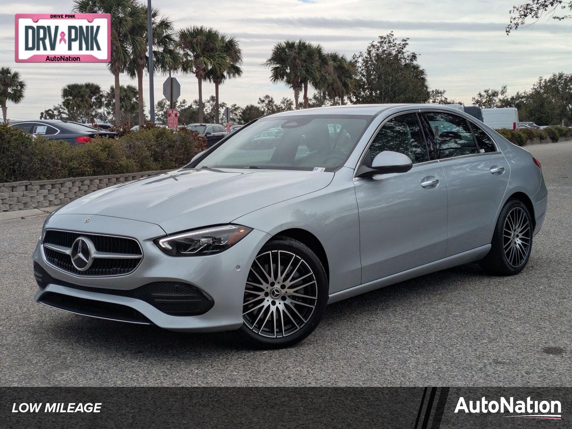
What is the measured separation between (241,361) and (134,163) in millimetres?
11512

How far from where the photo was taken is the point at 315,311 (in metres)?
4.26

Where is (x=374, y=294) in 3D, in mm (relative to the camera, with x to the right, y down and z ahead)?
(721, 651, 5578)

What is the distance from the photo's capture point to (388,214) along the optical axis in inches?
188

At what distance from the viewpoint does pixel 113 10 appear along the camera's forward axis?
41.5m

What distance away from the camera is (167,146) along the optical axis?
16531mm

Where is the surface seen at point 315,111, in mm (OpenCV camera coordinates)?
(242, -845, 5586)

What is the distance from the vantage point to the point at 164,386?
11.8 ft

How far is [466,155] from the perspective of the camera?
227 inches

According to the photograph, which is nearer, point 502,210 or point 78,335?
point 78,335

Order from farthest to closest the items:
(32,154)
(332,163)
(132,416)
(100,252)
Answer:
(32,154) > (332,163) > (100,252) > (132,416)

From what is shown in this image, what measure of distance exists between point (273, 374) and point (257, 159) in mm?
1986

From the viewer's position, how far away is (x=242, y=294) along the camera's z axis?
3918 millimetres

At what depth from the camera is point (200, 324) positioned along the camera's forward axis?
3.85 metres

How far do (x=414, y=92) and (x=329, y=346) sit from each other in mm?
37626

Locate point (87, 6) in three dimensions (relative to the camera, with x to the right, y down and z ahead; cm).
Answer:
(-1202, -1254, 4119)

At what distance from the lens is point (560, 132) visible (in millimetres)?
52000

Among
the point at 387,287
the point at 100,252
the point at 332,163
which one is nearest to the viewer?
the point at 100,252

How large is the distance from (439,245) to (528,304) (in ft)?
2.62

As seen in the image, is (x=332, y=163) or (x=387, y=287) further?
(x=387, y=287)

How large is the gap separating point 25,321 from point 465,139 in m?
3.84

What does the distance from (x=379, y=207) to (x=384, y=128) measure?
2.41 feet
